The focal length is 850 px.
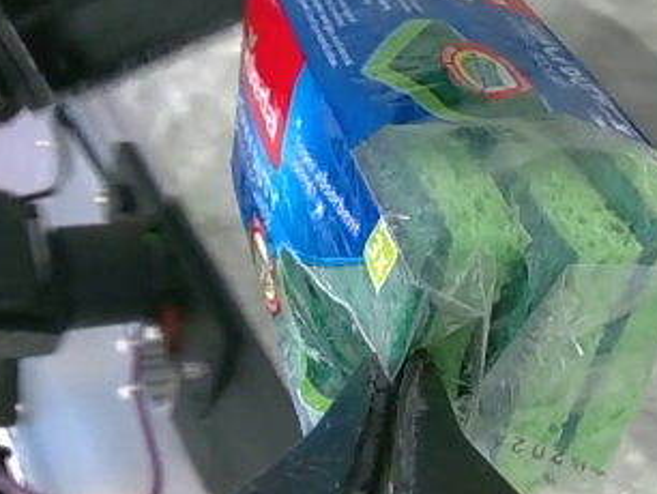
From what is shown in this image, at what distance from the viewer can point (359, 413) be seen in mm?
111

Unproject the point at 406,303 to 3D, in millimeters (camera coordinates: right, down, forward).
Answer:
(12, 9, 130)

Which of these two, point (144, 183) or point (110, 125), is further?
point (110, 125)

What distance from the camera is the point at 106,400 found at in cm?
70.9

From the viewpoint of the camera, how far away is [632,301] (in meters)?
0.134

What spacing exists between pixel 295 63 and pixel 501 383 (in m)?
0.075

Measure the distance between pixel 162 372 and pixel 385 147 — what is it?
17.84 inches

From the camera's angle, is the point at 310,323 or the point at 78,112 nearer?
the point at 310,323

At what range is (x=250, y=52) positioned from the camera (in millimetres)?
193

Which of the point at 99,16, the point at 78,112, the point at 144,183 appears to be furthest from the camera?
the point at 78,112

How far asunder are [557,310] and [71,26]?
17.2cm

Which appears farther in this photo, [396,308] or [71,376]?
[71,376]

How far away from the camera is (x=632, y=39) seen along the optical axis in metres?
0.230

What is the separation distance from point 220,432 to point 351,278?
37.3cm

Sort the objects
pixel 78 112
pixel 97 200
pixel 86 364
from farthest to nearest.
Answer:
pixel 86 364 > pixel 78 112 > pixel 97 200

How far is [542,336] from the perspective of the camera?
0.135 metres

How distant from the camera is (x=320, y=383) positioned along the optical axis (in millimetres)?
168

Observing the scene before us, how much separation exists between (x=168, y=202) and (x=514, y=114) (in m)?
0.412

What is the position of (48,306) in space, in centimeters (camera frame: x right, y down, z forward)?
(-15.0, 3.2, 47.6)

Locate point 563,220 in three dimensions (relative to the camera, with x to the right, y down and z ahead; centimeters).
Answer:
(3.8, -0.4, 13.2)

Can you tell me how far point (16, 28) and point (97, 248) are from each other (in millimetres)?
280

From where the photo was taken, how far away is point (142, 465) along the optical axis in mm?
643

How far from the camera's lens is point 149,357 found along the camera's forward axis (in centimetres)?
58.4
